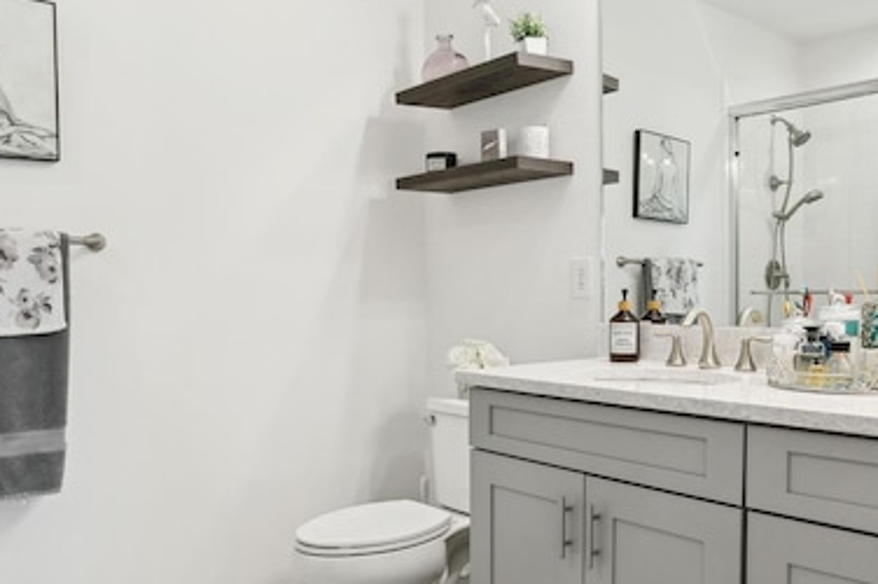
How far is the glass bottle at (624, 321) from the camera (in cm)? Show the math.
Opposite edges: (624, 289), (624, 362)
Physical size: about 20.3 cm
Size in pixels = 362 - 289 = 73 px
Focal length: about 810 px
Distance from the camera = focal length * physical size / size in pixels = 810 * 20.3 / 73 = 225.2 cm
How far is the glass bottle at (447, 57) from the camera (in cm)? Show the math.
Opposite edges: (422, 64), (468, 64)
Physical size: about 15.1 cm
Size in pixels = 468 - 422 = 46 px
Distance from the camera = focal length * physical size / size in pixels = 810 * 15.1 / 46 = 265.9 cm
